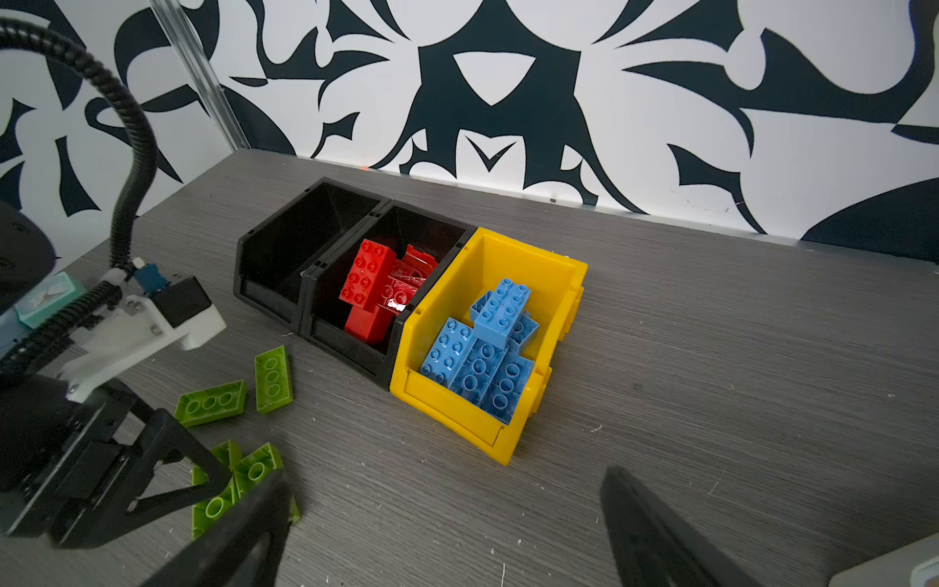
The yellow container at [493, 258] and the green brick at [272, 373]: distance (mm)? approx. 264 mm
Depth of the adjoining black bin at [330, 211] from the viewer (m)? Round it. approx. 0.48 m
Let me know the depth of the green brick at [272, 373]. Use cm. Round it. approx. 35 cm
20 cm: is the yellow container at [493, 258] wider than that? nope
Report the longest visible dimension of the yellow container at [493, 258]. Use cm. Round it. approx. 18 cm
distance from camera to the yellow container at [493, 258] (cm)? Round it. approx. 37 cm
